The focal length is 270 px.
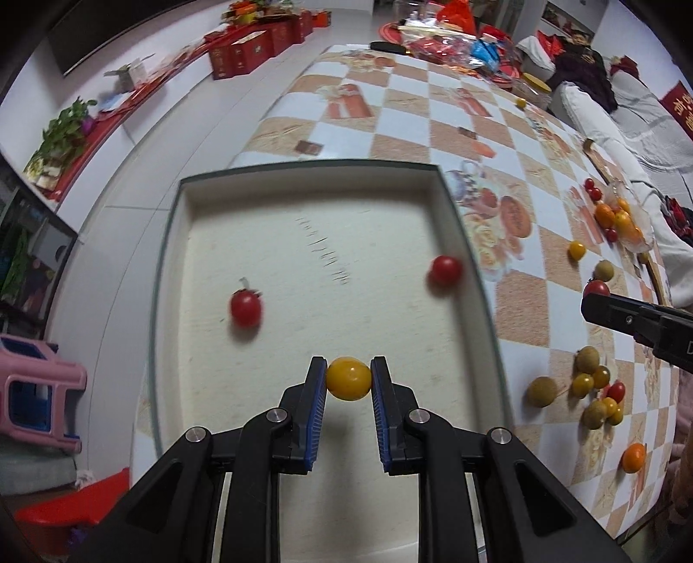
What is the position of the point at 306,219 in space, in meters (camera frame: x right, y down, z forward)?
(-0.033, -0.058, 0.196)

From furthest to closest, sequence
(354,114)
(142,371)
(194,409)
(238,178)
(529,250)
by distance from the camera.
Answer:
(142,371)
(354,114)
(529,250)
(238,178)
(194,409)

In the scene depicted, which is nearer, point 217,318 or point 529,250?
point 217,318

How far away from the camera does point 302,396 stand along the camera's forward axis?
91 millimetres

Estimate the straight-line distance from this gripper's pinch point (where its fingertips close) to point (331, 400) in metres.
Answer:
0.040

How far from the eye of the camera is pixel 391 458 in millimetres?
66

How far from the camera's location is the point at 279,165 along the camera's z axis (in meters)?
0.177

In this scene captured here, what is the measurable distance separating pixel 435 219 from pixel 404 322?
0.096 m

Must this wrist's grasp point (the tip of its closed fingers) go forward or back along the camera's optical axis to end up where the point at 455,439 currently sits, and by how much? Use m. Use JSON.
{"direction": "back", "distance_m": 0.066}

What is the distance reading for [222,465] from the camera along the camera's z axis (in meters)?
0.062

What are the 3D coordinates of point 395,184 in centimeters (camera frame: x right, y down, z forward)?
(3.8, -9.2, 20.5)

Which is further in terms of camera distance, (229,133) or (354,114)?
(229,133)

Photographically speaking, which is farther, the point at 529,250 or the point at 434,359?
the point at 529,250

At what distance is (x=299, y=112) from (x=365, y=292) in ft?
0.761

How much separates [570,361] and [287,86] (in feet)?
5.751

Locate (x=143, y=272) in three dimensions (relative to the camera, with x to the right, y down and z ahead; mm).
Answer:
(-755, -85, 764)

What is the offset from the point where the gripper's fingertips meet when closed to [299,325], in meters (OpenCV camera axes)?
(-0.032, -0.016, 0.038)

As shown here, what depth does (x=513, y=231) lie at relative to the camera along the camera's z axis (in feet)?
0.718

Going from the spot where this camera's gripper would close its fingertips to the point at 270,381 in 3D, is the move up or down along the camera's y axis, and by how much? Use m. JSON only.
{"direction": "down", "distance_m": 0.019}

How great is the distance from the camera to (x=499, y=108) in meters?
0.314

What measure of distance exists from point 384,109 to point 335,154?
0.385 ft

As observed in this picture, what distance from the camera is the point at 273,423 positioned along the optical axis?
0.074 metres

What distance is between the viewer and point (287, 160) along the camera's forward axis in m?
0.224

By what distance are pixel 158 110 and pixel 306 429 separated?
1.753 metres

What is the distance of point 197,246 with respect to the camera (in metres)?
0.182

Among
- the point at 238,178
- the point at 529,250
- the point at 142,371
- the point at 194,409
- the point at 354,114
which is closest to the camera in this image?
the point at 194,409
